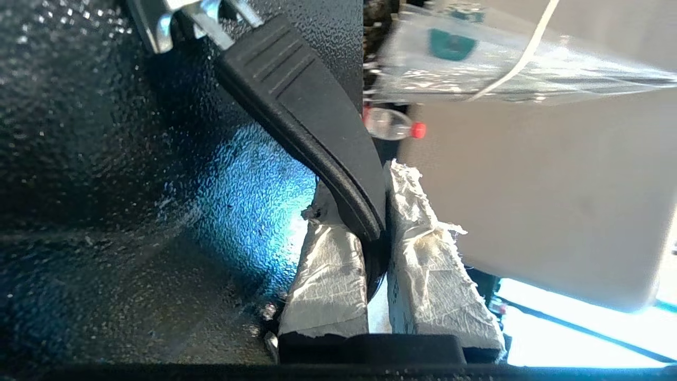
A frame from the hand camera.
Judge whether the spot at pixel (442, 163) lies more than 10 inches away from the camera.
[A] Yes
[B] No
A
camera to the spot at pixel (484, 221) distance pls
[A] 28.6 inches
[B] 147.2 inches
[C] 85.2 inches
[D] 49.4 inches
A
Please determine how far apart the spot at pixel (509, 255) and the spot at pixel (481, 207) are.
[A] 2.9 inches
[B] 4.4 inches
B
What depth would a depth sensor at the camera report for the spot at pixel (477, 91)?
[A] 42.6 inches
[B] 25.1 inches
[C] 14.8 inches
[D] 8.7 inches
B
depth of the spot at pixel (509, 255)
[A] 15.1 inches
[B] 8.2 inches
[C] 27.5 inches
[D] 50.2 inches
C
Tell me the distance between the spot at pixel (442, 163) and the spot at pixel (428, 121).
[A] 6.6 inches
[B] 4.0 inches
B
